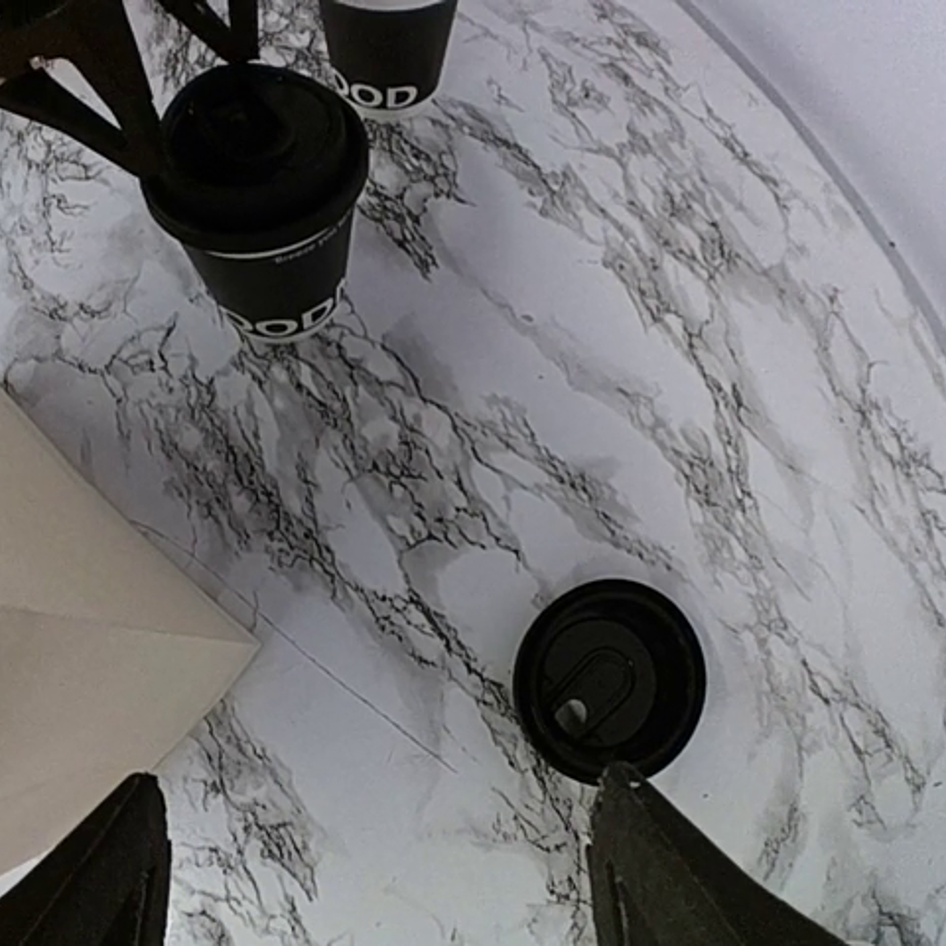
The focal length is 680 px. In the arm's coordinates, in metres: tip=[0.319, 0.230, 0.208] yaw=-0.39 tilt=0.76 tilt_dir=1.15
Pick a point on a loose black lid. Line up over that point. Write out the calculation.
Loose black lid: pixel (608, 676)
Spot straight below the gripper: (369, 726)
Gap right in the image ~ 0.107 m
Gap up in the image ~ 0.017 m
Image right, in the arm's axes = (cos(yaw), sin(yaw)) = (cos(-0.39), sin(-0.39)) = (0.925, -0.380)
Image up, in the arm's axes = (-sin(yaw), cos(yaw)) = (0.380, 0.925)
Move = gap right * image right + gap up * image up = 0.107 * (0.925, -0.380) + 0.017 * (0.380, 0.925) = (0.105, -0.025) m
Goal = tip + move = (0.319, 0.230) + (0.105, -0.025) = (0.424, 0.205) m
Distance to move = sqrt(0.105**2 + (-0.025)**2) = 0.108 m
Already lined up (within 0.02 m)? 0.108 >= 0.02, so no
